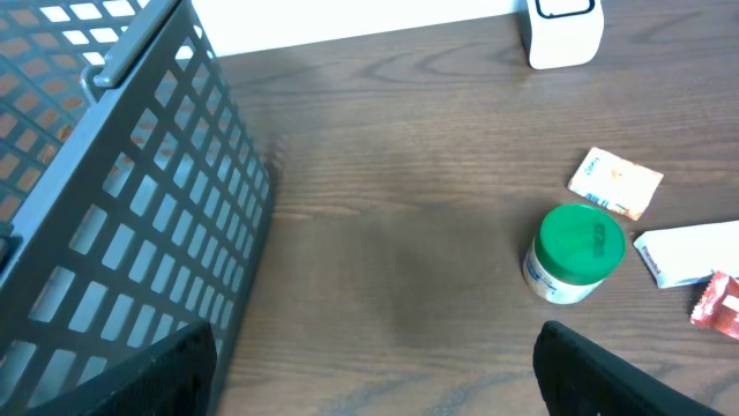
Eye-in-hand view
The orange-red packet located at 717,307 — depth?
The depth is 32.5cm.
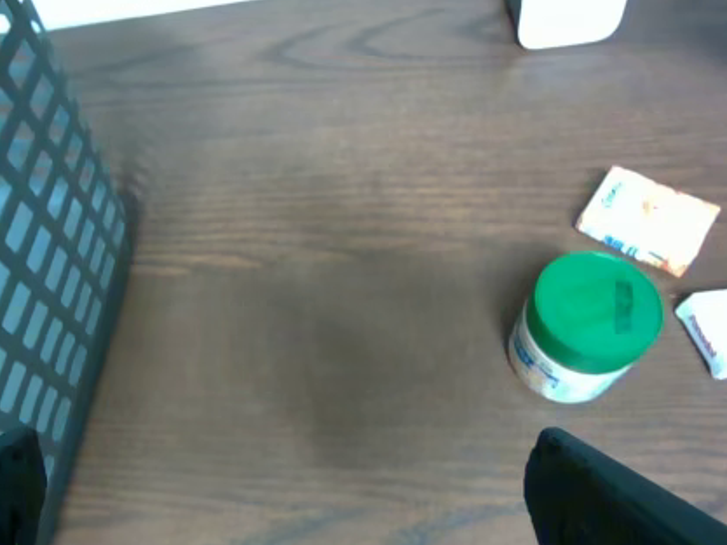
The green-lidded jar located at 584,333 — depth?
The depth is 30.3cm.
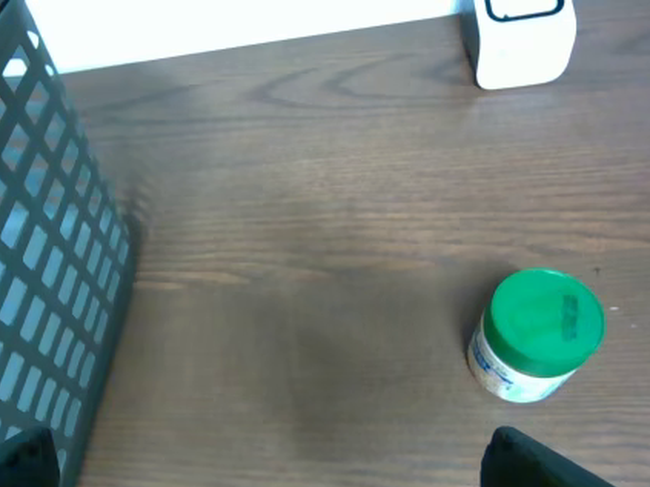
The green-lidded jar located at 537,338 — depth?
The depth is 29.6cm.
